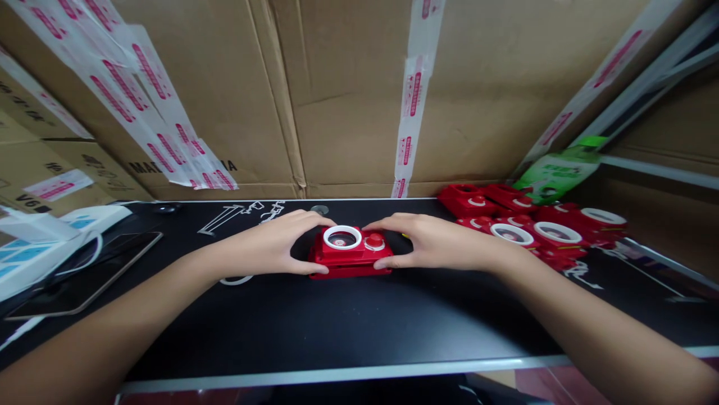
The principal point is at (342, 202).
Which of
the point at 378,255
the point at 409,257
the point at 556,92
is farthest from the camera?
the point at 556,92

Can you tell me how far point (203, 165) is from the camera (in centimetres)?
40.0

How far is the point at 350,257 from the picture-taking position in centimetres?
23.7

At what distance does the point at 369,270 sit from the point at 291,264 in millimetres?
123

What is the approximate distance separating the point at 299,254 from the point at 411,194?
1.203 feet

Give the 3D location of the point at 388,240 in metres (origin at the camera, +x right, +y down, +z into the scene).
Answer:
(0.076, 0.084, 0.291)

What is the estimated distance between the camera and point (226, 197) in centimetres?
47.7

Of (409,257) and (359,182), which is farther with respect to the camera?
(359,182)

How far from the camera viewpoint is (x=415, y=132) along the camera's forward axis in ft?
1.22

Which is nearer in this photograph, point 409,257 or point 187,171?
point 409,257

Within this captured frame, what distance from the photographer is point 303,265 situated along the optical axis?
218 millimetres

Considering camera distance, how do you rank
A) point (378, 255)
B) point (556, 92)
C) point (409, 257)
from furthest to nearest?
point (556, 92)
point (378, 255)
point (409, 257)

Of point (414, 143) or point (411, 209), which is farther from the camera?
point (411, 209)

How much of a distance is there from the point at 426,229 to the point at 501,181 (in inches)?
17.17

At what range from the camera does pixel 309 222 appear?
0.24 m

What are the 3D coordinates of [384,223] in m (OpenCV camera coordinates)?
(0.060, 0.040, 0.251)

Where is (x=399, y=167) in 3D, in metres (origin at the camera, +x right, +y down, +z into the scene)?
(0.140, -0.111, 0.431)

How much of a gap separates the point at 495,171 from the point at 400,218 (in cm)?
40.0

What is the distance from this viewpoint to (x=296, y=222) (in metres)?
0.23

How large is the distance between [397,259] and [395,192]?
30.3cm

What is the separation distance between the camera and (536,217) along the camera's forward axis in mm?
409

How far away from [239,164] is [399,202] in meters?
0.44

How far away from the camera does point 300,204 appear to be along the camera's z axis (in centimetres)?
46.6
